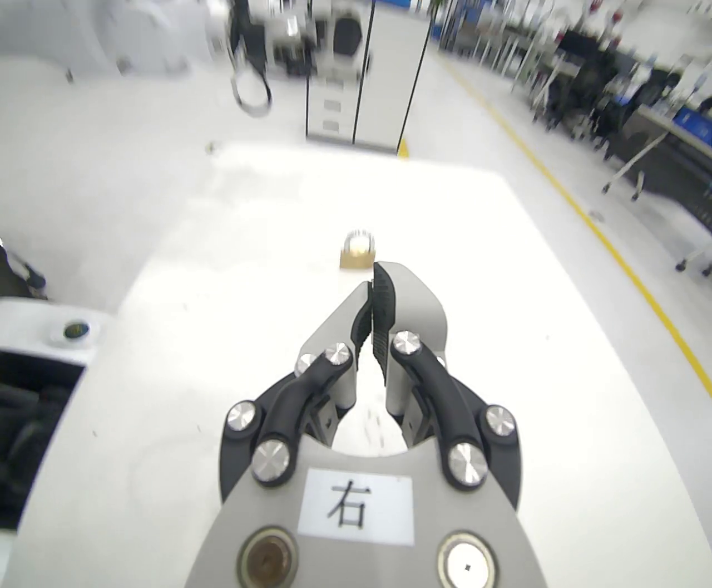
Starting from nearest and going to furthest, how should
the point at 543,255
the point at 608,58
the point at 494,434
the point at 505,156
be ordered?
1. the point at 494,434
2. the point at 543,255
3. the point at 505,156
4. the point at 608,58

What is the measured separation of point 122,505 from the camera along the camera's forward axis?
17.6 centimetres

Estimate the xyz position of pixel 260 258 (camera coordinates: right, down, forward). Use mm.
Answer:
(-126, -29, 353)

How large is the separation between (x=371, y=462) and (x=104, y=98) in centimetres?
360.3

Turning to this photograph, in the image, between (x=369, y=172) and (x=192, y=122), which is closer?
(x=369, y=172)

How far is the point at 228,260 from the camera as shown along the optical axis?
0.343 m

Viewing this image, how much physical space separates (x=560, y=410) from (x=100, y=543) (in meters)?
0.407

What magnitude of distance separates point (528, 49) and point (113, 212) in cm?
595.8

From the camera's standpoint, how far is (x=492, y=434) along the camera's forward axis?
0.213ft

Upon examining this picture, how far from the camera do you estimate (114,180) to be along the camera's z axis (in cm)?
151.2

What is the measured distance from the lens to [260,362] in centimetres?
26.1

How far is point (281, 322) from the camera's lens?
0.293 meters

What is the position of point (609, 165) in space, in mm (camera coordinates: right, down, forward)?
(3033, -1358, 2987)

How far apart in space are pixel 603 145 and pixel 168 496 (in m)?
5.379

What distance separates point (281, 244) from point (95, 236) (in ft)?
4.737

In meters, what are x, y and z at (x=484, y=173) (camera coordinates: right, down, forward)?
(0.287, -0.237, 0.587)

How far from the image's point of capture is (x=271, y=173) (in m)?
0.496

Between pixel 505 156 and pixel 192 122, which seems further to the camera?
pixel 505 156

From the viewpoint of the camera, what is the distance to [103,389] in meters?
0.227

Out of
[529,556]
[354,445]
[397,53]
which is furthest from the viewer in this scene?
[397,53]

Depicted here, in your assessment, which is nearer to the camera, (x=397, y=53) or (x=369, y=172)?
(x=369, y=172)

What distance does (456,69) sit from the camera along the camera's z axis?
4768 mm

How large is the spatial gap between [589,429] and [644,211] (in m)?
3.273
